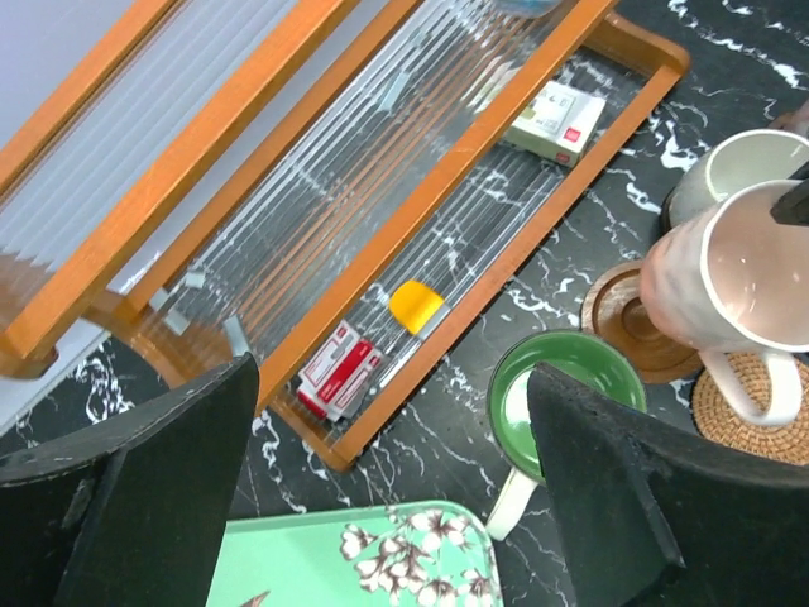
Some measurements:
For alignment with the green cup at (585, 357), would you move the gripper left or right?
Right.
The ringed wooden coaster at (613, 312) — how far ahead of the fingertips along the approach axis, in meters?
The ringed wooden coaster at (613, 312) is 0.194 m ahead.
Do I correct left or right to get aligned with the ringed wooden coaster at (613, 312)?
Easy: right.
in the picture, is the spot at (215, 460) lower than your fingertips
Yes.
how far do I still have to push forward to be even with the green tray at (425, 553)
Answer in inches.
Close to 1.2 in.
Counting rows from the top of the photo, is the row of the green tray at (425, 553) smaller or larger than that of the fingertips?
The row number is larger for the green tray at (425, 553).
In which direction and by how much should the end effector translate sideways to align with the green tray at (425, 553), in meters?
Estimate: 0.027 m right.
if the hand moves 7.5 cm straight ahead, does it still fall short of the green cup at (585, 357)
Yes.
